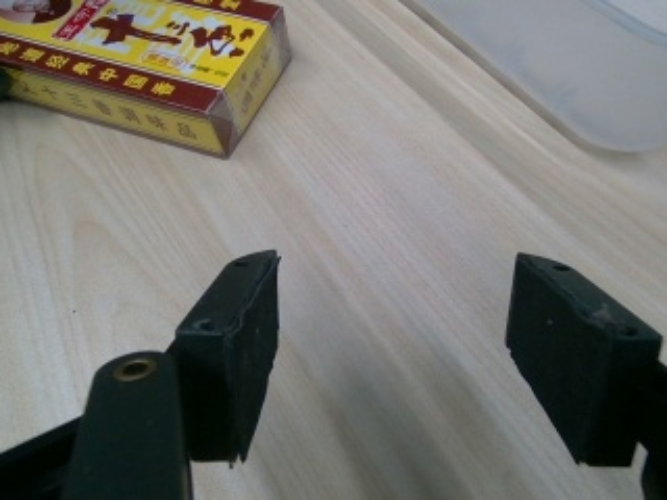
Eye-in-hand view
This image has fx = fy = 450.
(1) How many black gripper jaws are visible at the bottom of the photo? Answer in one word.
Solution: Two
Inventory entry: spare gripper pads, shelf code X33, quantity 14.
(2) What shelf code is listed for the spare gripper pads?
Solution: The shelf code is X33.
(3) From the viewpoint of this shot, is the spot at (130, 128) under 40 cm away?
Solution: yes
(4) Could you tell me how far apart the box at pixel (128, 53) and the spot at (69, 396) really are?
Solution: 11.5 cm
(5) Looking at this photo, what's the depth of the box at pixel (128, 53)?
Solution: 16.1 cm
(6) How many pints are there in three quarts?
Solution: Six pints
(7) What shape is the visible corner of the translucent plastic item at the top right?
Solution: The corner is rounded.
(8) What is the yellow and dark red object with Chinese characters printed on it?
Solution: A small packaged box
